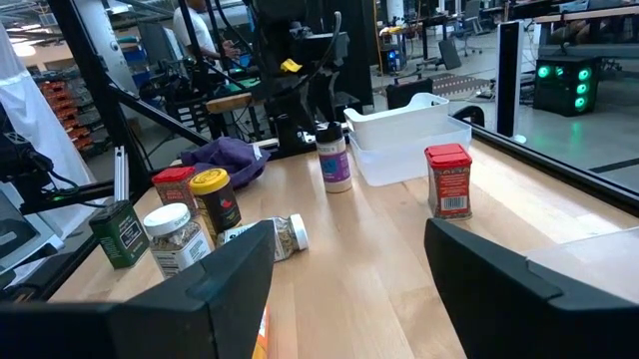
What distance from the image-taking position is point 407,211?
45.9 cm

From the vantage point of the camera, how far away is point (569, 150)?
102.15 inches

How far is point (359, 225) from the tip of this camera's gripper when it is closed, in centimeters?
34.4

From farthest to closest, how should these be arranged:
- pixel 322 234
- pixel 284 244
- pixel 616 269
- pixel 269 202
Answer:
pixel 269 202
pixel 322 234
pixel 284 244
pixel 616 269

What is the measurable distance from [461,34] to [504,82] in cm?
258.7

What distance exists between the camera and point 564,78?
317.2 centimetres

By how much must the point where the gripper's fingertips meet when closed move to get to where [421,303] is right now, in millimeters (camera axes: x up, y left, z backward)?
(-105, -88, -201)

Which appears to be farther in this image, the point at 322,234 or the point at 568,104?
the point at 568,104

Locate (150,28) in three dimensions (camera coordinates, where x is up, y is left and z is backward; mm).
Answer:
(1683, 1926, -3619)

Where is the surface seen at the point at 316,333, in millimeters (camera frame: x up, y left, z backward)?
(-148, 4, -302)

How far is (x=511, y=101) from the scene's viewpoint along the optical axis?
2.480 m

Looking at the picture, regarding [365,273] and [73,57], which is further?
[73,57]

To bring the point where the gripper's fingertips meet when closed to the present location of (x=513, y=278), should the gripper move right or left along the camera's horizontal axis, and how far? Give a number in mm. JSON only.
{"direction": "right", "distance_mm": 28}

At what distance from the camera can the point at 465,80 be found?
421.3 cm

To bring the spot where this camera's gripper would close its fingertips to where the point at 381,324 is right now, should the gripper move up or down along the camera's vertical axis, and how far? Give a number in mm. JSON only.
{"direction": "down", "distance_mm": 119}

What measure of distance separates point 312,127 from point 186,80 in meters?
2.325

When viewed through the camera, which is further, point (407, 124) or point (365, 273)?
point (407, 124)

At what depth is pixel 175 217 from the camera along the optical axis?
0.334m

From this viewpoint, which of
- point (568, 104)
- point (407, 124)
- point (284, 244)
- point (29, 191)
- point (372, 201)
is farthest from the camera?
point (568, 104)

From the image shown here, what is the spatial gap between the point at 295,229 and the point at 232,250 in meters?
0.324

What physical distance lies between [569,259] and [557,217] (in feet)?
0.390

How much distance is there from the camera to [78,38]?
64.7 centimetres

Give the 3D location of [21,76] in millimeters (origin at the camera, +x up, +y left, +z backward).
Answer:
(918, 2736, -2919)

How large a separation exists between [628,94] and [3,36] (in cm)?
607.9

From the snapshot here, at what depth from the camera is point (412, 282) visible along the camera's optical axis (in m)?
0.336

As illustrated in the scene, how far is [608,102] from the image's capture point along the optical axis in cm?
335.5

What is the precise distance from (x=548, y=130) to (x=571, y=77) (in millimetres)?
616
